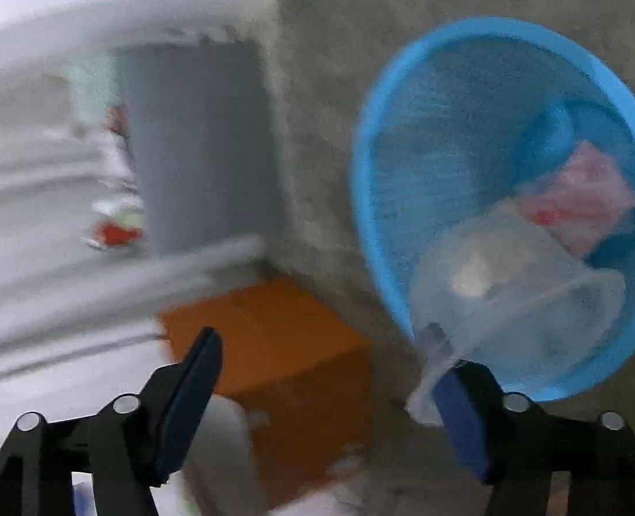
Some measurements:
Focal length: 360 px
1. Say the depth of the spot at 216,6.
about 758 mm
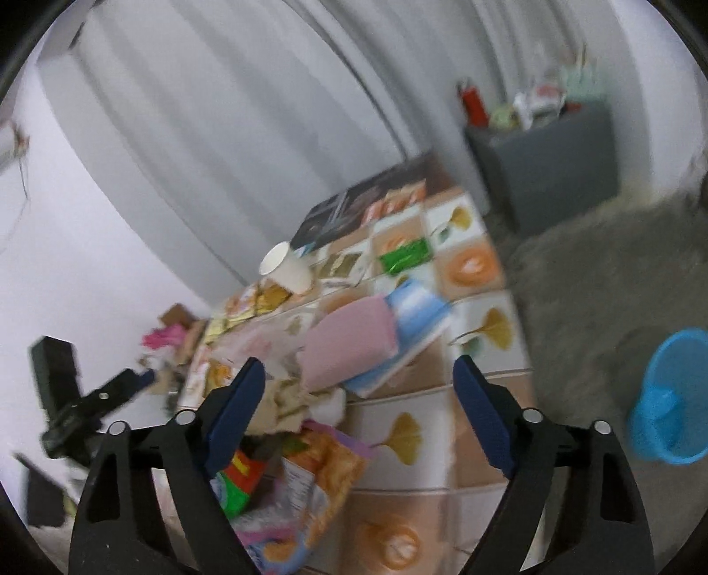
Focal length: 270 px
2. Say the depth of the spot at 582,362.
about 483 mm
